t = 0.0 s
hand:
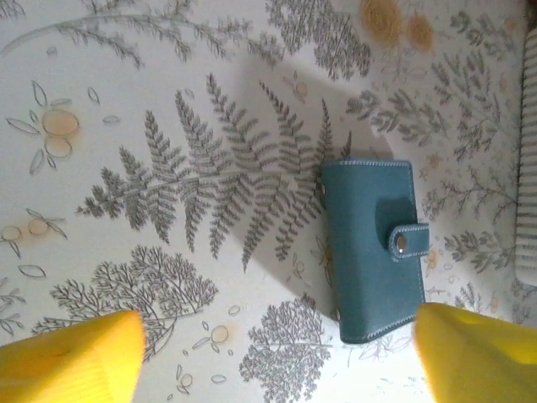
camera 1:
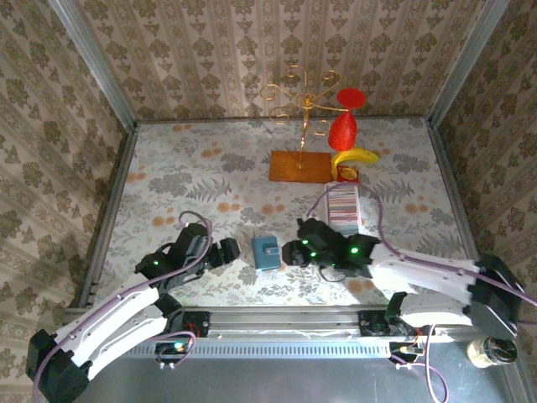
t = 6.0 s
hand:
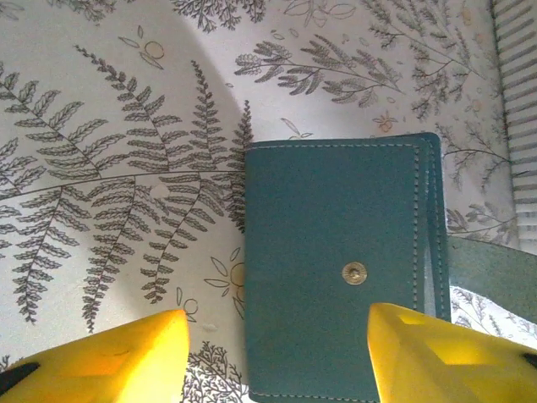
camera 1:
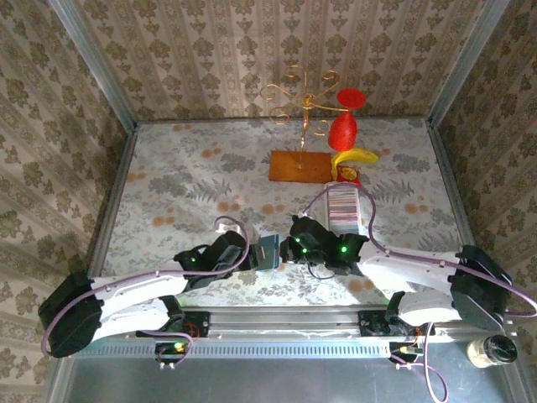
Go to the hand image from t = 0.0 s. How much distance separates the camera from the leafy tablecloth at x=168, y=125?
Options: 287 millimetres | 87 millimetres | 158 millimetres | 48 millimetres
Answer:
158 millimetres
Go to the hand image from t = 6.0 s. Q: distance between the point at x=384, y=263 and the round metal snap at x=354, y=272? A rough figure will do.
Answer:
12 millimetres
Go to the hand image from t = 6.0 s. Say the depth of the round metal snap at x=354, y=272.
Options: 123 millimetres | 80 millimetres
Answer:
123 millimetres
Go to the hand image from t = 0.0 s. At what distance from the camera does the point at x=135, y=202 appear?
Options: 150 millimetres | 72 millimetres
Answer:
150 millimetres
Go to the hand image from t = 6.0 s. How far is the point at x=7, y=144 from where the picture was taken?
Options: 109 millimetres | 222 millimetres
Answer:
109 millimetres
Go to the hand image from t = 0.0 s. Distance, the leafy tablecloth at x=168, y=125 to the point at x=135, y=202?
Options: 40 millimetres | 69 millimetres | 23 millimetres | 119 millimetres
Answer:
40 millimetres
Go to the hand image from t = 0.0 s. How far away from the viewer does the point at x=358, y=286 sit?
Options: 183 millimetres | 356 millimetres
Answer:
183 millimetres
